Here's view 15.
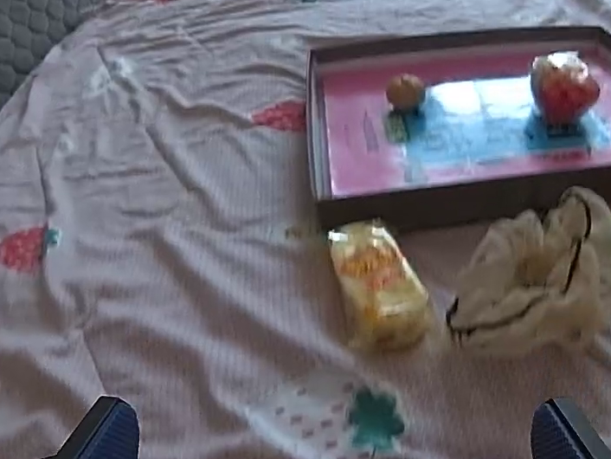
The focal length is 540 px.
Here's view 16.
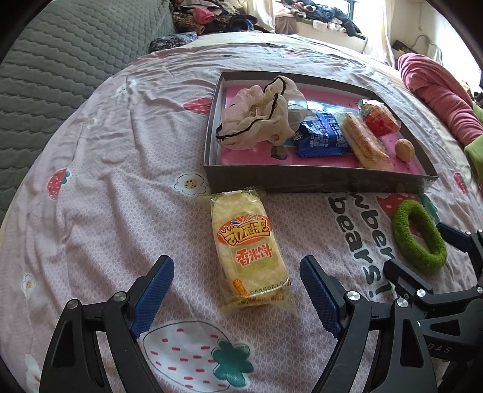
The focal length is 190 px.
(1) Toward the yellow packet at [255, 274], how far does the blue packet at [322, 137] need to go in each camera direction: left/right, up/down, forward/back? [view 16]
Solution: Left 0.078 metres, down 0.114 metres, back 0.066 metres.
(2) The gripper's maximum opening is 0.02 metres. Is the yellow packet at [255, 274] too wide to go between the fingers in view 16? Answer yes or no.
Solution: Yes.
